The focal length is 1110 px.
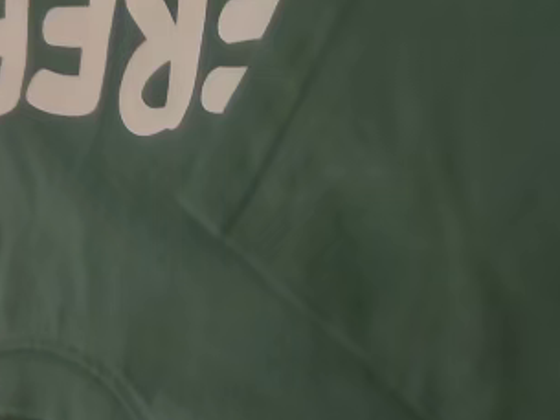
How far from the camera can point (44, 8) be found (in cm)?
37.6

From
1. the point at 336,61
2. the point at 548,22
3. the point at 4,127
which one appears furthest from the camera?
the point at 4,127

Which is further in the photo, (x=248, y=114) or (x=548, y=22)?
(x=248, y=114)

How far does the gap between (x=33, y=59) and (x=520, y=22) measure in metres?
0.185

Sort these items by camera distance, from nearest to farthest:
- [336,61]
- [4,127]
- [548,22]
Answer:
[548,22]
[336,61]
[4,127]

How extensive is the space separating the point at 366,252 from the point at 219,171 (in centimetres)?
5.8

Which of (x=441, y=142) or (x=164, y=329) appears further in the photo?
(x=164, y=329)

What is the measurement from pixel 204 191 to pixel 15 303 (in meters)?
0.086

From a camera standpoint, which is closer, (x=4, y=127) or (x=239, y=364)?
(x=239, y=364)

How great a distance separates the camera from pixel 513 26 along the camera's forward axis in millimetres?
250

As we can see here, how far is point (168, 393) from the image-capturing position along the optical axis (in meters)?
0.306

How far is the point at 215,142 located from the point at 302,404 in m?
0.080

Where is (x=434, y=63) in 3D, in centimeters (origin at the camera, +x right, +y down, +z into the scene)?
(3.7, -3.5, 26.4)

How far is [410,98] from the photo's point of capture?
10.49 inches

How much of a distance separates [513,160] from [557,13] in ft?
0.110

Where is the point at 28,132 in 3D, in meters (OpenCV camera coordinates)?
(-0.080, -0.025, 0.370)

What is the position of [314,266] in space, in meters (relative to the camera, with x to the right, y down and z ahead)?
(0.009, 0.014, 0.278)

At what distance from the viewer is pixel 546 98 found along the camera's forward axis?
0.241 metres

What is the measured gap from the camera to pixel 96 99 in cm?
35.1

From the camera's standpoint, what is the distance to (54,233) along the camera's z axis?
0.352 meters

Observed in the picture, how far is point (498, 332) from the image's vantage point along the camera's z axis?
9.39 inches

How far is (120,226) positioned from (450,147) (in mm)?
117

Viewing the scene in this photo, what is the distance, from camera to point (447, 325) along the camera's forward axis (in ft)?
0.813
